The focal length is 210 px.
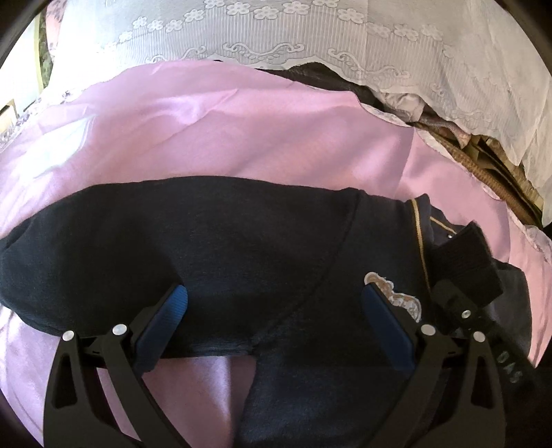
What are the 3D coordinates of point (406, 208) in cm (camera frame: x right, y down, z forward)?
(12.5, -1.7, 17.5)

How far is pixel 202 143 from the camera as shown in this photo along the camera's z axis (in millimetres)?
184

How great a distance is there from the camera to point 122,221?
115mm

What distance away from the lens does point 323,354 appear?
0.305 ft

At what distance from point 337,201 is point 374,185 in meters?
0.060

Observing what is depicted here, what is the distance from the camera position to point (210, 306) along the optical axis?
0.101m

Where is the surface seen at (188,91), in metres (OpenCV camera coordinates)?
(-0.111, -0.173, 0.219)

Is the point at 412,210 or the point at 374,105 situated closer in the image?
the point at 412,210

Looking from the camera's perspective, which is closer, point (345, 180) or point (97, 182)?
point (97, 182)

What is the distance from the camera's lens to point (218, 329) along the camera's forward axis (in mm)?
95

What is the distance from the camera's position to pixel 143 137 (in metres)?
0.172

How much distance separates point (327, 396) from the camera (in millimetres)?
79

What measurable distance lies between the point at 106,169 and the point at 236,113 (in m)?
0.154

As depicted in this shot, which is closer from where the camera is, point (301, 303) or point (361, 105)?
point (301, 303)

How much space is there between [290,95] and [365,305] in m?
0.265

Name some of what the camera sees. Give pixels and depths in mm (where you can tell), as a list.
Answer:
- white lace cloth [310, 34]
- navy knit cardigan [206, 241]: 120 mm
- woven mat [479, 174]
- pink sheet [241, 131]: 207 mm

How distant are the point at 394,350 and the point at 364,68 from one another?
0.467 meters

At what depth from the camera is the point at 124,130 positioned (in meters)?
0.171
